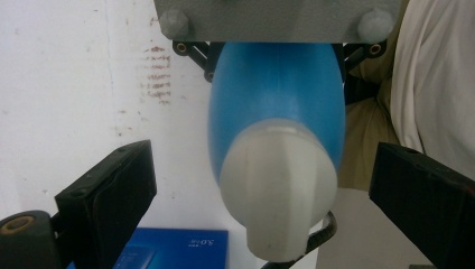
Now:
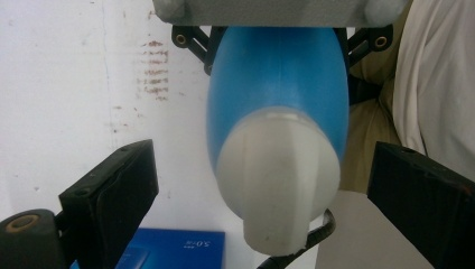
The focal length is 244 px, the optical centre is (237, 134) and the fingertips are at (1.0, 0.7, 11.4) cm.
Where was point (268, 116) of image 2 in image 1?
[269, 129]
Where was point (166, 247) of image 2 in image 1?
[171, 246]
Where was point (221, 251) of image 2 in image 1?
[225, 250]
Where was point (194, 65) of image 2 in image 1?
[195, 70]
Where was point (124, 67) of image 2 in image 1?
[128, 73]
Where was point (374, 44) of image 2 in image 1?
[369, 51]
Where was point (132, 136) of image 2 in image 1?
[137, 138]
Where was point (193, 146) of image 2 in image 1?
[195, 148]
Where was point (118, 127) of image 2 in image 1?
[122, 130]
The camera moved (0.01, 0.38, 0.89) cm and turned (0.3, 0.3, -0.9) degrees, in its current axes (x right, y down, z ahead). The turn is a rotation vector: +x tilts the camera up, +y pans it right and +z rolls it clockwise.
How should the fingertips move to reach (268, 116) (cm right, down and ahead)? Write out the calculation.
Match in image 1: (269, 129)
Lens distortion: small
Corrected for the turn = (269, 129) rotated by (-0.3, -0.3, 0.9) degrees = (268, 131)
Parallax in y = 131 - 116 = 15 px
Pixels from centre = 131 - 134 = -3 px
Depth = (focal length · move down - pixels from centre · move ahead) / parallax = (244 · 0.38 - (-3) · 0.89) / 15 = (92.72 - (-2.67)) / 15 = 95.39 / 15 = 6.4 cm
Right of the camera = (x - centre x) · depth / focal length = (268 - 237) · 6.4 / 244 = 0.8 cm
Down from the camera = (y - centre y) · depth / focal length = (116 - 134) · 6.4 / 244 = -0.5 cm
From the fingertips = (right, down, depth) - fingertips = (0.8, -0.5, 6.4) - (1.0, 0.7, 11.4) = (-0.2, -1.2, -5.0) cm
Between the fingers? no
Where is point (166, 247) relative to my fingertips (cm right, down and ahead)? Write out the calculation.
Match in image 1: (171, 246)
Lens distortion: small
Corrected for the turn = (171, 246) rotated by (-0.3, -0.3, 0.9) degrees = (168, 247)
Parallax in x = 168 - 166 = 2 px, too small to triangulate
Depth ≈ 31.6 cm
Right of the camera = (x - centre x) · depth / focal length = (166 - 237) · 31.6 / 244 = -9.2 cm
Down from the camera = (y - centre y) · depth / focal length = (247 - 134) · 31.6 / 244 = 14.6 cm
From the fingertips = (right, down, depth) - fingertips = (-9.2, 14.6, 31.6) - (1.0, 0.7, 11.4) = (-10.2, 13.9, 20.2) cm
Between the fingers? no
